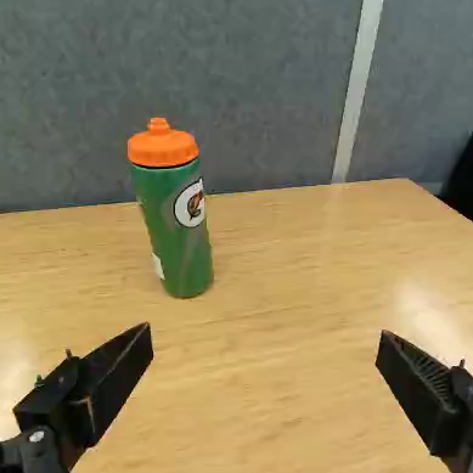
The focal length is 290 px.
the green bottle near (x=178, y=234) width estimate: 2.7in
point-to-point distance the wooden table near (x=279, y=390)–the green bottle near (x=178, y=234): 8.0in
length of the green bottle near (x=178, y=234): 8.6in
